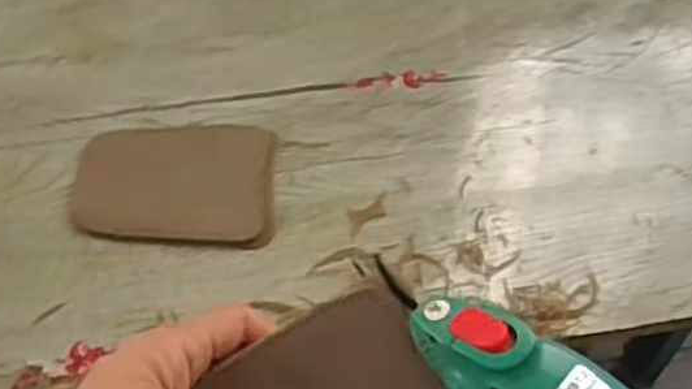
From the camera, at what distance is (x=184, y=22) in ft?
2.184

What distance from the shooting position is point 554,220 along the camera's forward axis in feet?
1.838

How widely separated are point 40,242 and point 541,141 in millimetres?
330

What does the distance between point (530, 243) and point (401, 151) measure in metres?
0.110

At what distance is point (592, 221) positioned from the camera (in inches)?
22.24

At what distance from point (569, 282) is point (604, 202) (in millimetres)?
73

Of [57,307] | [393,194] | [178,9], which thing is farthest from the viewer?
[178,9]

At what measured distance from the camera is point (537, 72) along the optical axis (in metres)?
0.638

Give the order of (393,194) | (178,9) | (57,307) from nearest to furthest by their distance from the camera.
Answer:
(57,307), (393,194), (178,9)

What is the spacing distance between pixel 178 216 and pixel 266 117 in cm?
10.1

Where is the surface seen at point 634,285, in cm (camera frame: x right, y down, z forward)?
(17.9, 5.6, 53.2)

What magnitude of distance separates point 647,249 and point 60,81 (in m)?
0.413

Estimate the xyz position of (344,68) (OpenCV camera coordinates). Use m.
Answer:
(-0.001, -0.091, 0.642)

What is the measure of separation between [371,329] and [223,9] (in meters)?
0.397

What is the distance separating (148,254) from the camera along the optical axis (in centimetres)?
53.8

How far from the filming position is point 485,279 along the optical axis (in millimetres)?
526

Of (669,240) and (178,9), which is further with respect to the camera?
(178,9)

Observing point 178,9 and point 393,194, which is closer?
point 393,194

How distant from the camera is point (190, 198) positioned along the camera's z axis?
55.8cm

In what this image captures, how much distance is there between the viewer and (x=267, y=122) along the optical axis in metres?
0.607

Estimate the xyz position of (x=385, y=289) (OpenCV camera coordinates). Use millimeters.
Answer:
(16, 37, 341)

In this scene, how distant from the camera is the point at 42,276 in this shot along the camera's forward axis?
52.9cm

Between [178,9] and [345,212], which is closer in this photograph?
[345,212]
